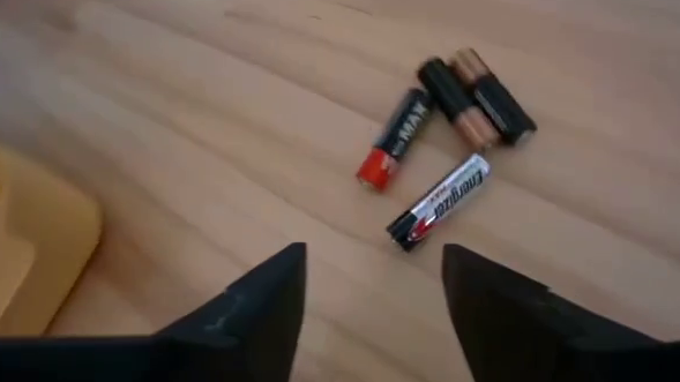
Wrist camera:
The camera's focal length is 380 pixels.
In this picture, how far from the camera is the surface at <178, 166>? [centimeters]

21.0

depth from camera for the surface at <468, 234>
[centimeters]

15.9

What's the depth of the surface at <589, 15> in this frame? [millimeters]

171

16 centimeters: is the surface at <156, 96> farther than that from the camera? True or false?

True.

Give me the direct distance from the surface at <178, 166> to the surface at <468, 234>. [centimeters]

15.7

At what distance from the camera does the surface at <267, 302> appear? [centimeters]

6.8

